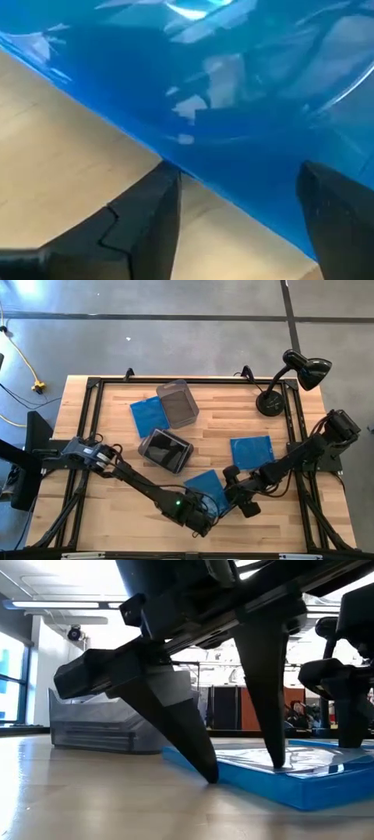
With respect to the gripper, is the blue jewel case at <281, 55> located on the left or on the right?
right
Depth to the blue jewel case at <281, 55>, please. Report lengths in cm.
roughly 12.5 centimeters
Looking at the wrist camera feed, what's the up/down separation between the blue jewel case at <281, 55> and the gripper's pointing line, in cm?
3.2 centimeters up
